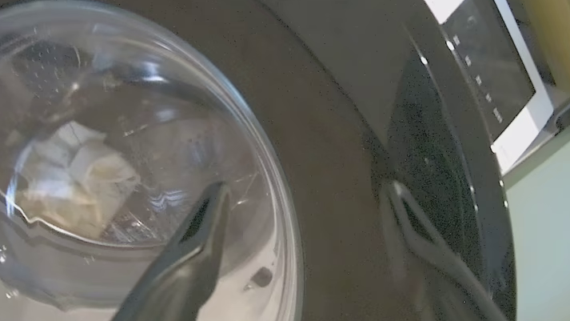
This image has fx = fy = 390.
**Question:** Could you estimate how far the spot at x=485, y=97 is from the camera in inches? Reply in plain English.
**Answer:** As far as I can tell, the spot at x=485, y=97 is 14.5 in from the camera.

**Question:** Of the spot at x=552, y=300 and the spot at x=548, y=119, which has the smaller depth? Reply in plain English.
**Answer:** Comparing the spot at x=552, y=300 and the spot at x=548, y=119, the smaller distance from the camera belongs to the spot at x=548, y=119.

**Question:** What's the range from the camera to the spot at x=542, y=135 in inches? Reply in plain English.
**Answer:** The spot at x=542, y=135 sits 16.1 in from the camera.

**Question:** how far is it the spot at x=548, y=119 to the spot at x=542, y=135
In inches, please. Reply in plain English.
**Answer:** Straight-line distance, the spot at x=548, y=119 to the spot at x=542, y=135: 0.7 in.

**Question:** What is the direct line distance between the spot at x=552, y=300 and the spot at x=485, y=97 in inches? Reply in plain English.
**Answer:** Taking depth into account, the spot at x=552, y=300 and the spot at x=485, y=97 are 14.0 in apart.

